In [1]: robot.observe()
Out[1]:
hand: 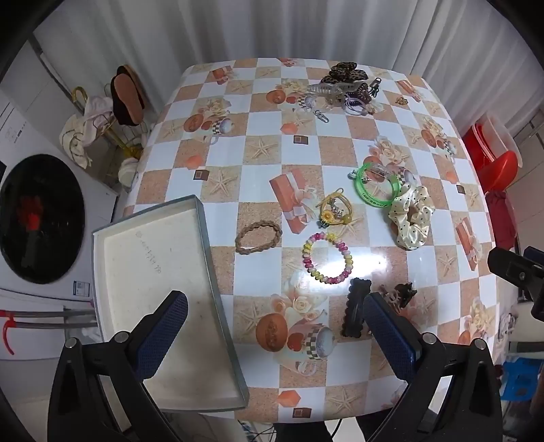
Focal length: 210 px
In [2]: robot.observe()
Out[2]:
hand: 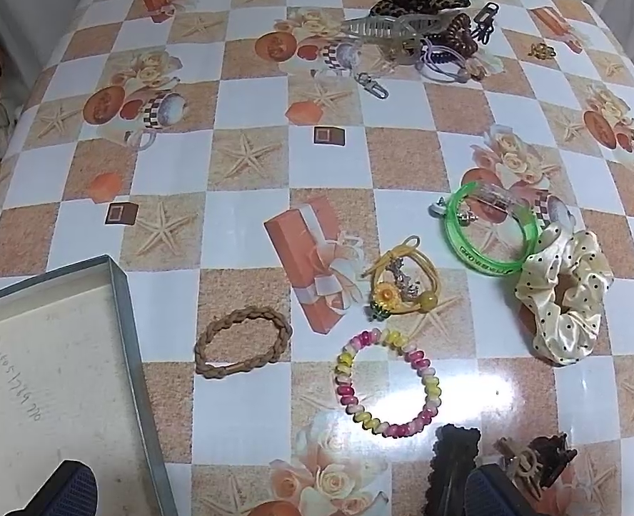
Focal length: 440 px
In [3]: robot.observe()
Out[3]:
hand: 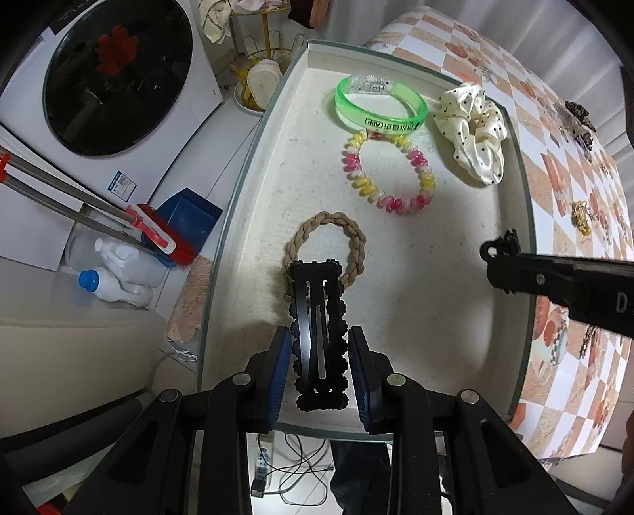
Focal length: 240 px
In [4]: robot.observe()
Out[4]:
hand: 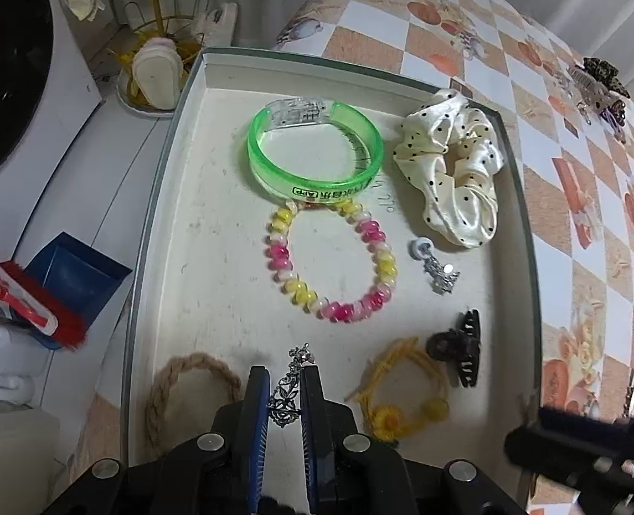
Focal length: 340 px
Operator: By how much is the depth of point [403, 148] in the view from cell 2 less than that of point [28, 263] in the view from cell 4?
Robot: 10.9 in
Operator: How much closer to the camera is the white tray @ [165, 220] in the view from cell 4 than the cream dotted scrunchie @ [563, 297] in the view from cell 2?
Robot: 5.2 in
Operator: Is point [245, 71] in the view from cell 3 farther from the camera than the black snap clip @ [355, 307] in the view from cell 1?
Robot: yes
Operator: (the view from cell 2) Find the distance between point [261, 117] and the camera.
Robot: 14.5 in
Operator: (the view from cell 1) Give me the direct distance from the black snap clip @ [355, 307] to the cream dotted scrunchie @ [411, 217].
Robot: 6.3 in
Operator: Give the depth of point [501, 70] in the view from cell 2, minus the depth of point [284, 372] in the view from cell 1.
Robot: 7.3 in
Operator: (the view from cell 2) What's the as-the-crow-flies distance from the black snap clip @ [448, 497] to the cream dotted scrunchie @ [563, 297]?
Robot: 6.5 in
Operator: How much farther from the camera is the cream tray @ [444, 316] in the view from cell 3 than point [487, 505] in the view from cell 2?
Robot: 2.5 in
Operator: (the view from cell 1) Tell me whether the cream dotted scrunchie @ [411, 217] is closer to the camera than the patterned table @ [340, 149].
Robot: yes
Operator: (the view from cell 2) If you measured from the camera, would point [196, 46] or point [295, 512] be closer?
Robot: point [295, 512]
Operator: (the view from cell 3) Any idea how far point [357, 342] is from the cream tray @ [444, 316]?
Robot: 3.2 in
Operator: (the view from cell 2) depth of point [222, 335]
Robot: 11.2 in
